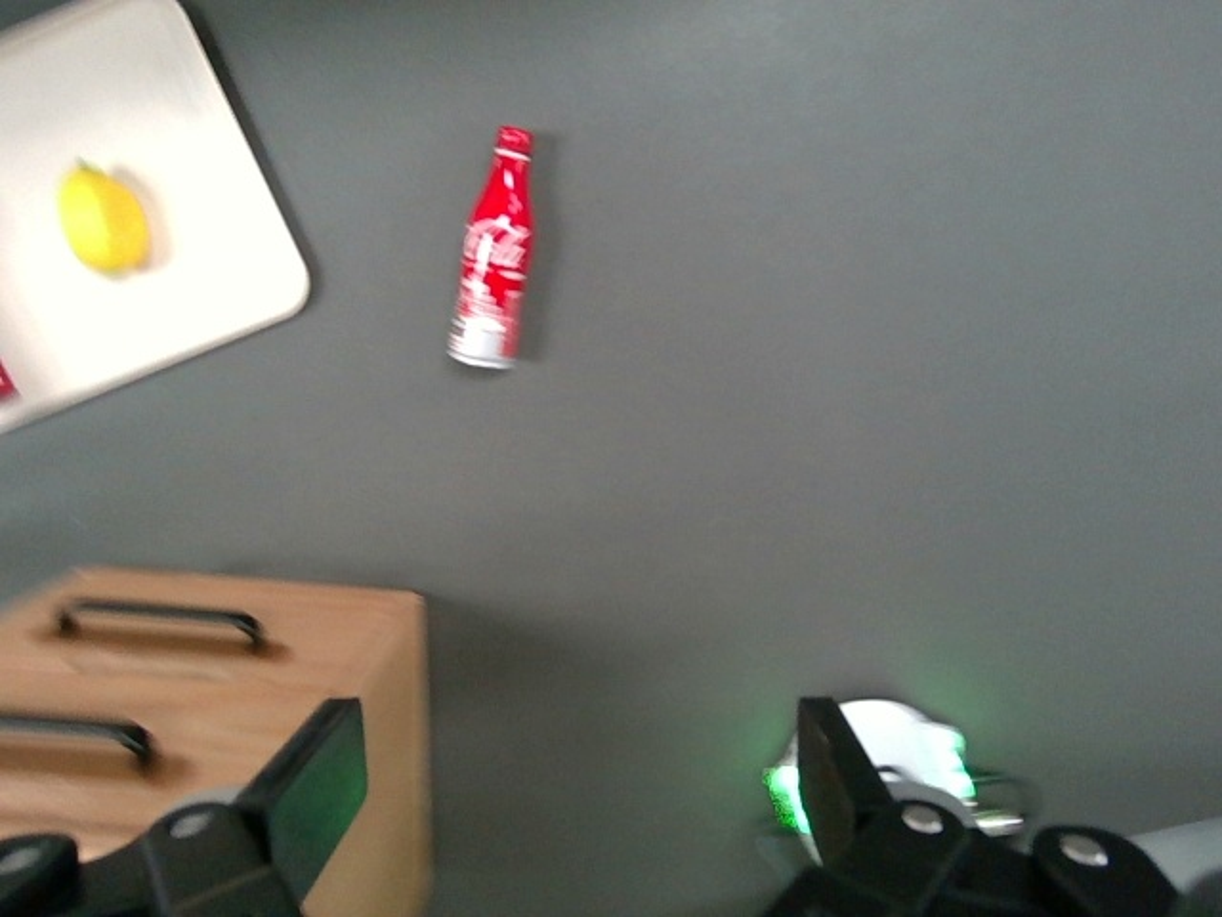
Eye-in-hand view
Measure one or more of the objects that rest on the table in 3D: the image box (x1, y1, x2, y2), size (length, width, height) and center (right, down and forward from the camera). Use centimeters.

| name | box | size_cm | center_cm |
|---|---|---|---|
| red coca-cola bottle | [449, 126, 533, 369] | [18.6, 5.4, 4.1] | [-9.1, -17.1, 60.2] |

